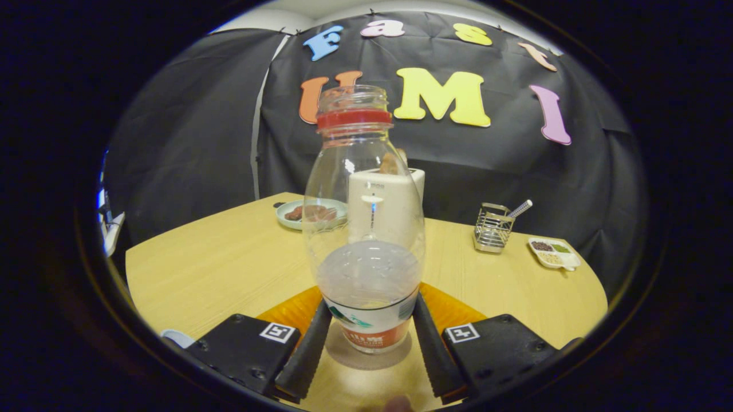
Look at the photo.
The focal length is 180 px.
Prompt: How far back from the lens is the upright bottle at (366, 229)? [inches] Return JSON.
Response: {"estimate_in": 3.2}

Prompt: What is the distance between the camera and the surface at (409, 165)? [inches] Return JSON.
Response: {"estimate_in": 24.3}

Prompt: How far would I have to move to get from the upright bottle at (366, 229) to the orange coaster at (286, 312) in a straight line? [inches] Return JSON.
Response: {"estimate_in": 3.2}

